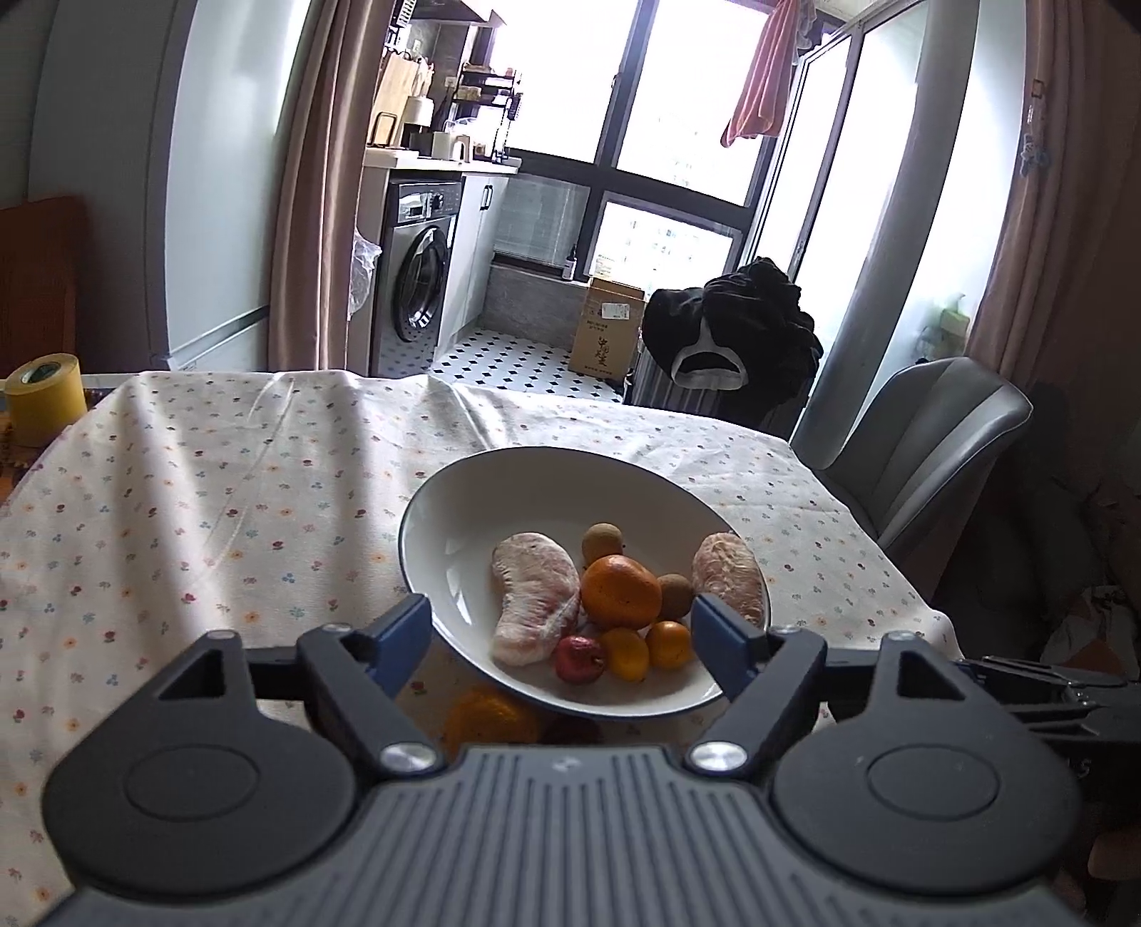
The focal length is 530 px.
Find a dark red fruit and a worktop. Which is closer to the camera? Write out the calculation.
Dark red fruit: pixel (580, 658), depth ~ 24.0 cm
Worktop: pixel (215, 500), depth ~ 29.2 cm
Comparison: 24.0 < 29.2
Answer: dark red fruit
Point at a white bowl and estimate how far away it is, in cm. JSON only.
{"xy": [543, 485], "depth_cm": 35.0}
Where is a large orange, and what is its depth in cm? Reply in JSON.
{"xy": [619, 590], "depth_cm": 26.6}
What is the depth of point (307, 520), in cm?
30.0
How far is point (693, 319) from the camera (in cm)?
119.6
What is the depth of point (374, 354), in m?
1.645
